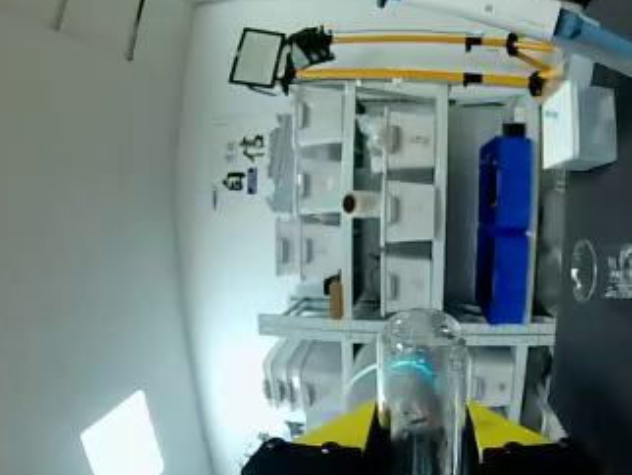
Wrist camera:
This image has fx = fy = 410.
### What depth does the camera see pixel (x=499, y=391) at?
About 69.4 in from the camera.

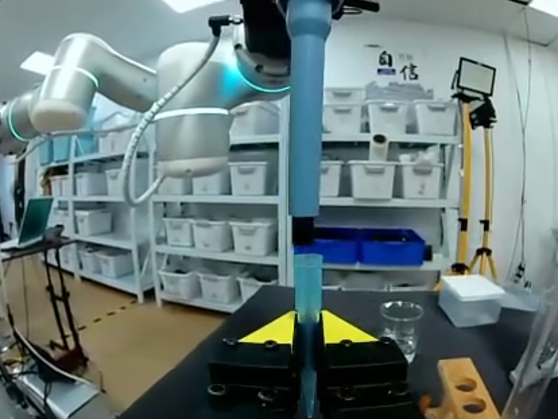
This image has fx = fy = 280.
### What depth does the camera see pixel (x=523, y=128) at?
About 69.0 in from the camera.

